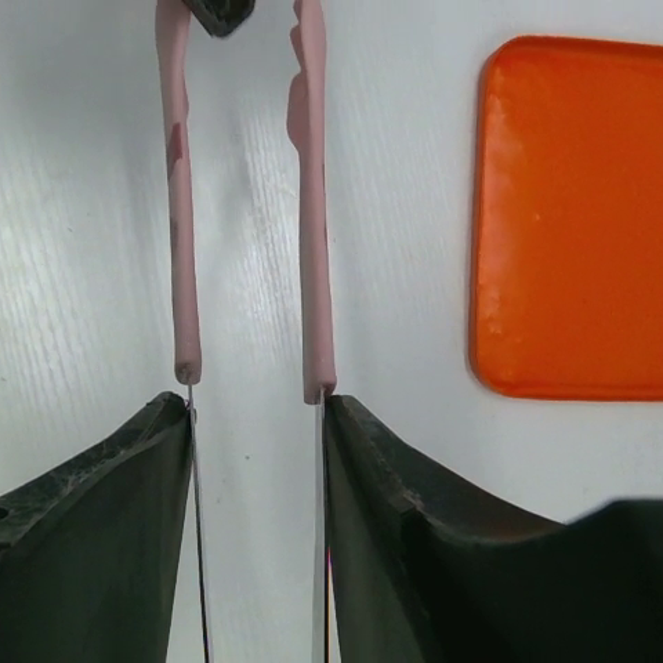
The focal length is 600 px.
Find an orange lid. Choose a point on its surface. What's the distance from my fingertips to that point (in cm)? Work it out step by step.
Where the fingertips would meet: pixel (254, 402), depth ≈ 14.9 cm
Orange lid: pixel (641, 145), depth ≈ 31.6 cm
Ahead = object depth - fingertip depth = 31.6 - 14.9 = 16.7 cm
Right of the fingertips ≈ 20.4 cm
Down from the fingertips ≈ -11.6 cm
Straight-line distance = sqrt(ahead^2 + right^2 + down^2) = sqrt(16.7^2 + 20.4^2 + (-11.6)^2) = 28.8 cm
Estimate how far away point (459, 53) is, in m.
0.304
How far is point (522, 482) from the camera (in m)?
0.316
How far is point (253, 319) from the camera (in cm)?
29.5
